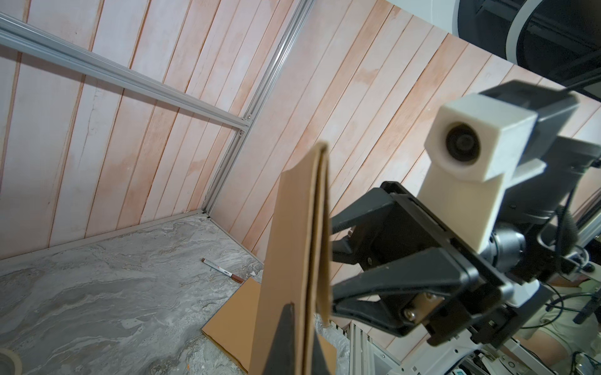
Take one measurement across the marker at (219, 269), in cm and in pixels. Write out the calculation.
True span ≈ 14.1 cm
Opposite edges: (201, 259), (243, 282)
Span in pixels = sqrt((243 - 201)^2 + (282 - 259)^2) = 48 px
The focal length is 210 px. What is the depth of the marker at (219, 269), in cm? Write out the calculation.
Depth = focal length * true span / span in pixels = 210 * 14.1 / 48 = 61.7 cm
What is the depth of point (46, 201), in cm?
41.1
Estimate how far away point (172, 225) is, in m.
0.683
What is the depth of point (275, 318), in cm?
11.0
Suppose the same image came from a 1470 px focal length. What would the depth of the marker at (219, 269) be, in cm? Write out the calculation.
Depth = focal length * true span / span in pixels = 1470 * 14.1 / 48 = 431.8 cm
